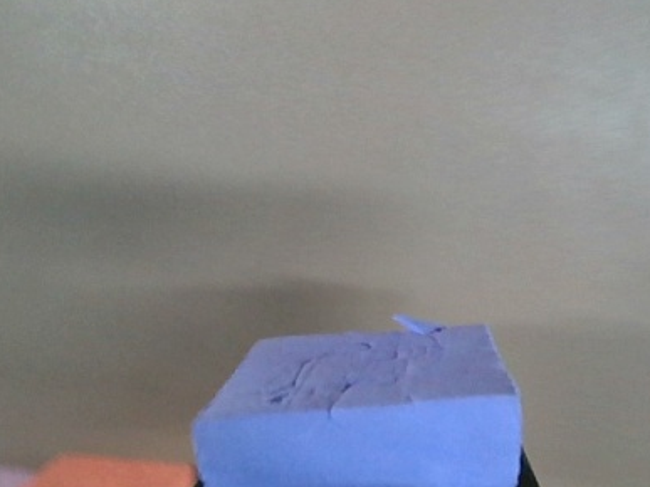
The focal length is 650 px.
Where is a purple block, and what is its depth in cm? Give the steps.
Position in the image: (358, 454)
Endpoints: (200, 473), (516, 473)
Apparent span = 516 - 200 = 316 px
Physical span: about 5.9 cm
Distance from the camera = focal length * physical span / apparent span = 650 * 5.9 / 316 = 12.1 cm
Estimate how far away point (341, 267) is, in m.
0.275
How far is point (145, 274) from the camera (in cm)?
27.8
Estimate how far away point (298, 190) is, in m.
0.273
